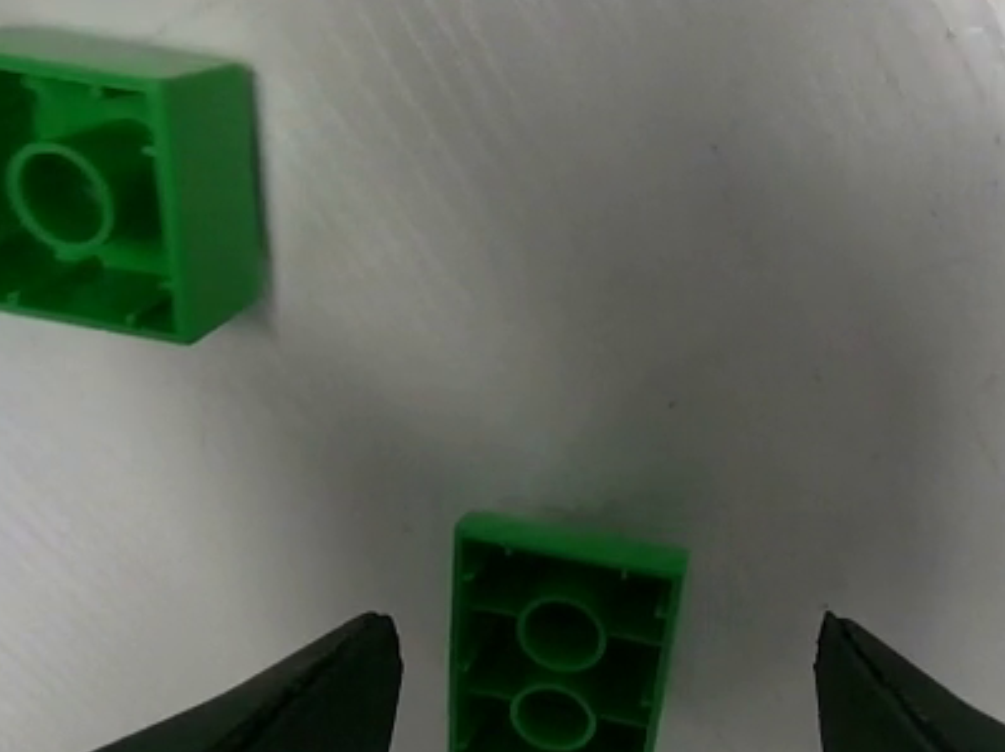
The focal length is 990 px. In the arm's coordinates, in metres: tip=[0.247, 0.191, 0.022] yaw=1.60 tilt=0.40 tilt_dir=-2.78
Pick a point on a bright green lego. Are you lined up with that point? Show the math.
Bright green lego: pixel (564, 611)
Spot straight below the gripper: (605, 637)
Error right in the image ~ -0.006 m
Error up in the image ~ 0.005 m
Image right, in the arm's axes = (cos(yaw), sin(yaw)) = (cos(1.60), sin(1.60)) = (-0.029, 1.000)
Image up, in the arm's axes = (-sin(yaw), cos(yaw)) = (-1.000, -0.029)
Move = error right * image right + error up * image up = -0.006 * (-0.029, 1.000) + 0.005 * (-1.000, -0.029) = (-0.005, -0.006) m
New position = tip + move = (0.247, 0.191) + (-0.005, -0.006) = (0.242, 0.185) m
Length of the move = sqrt((-0.005)**2 + (-0.006)**2) = 0.008 m
Lined up (within 0.02 m)? 0.008 < 0.02, so yes
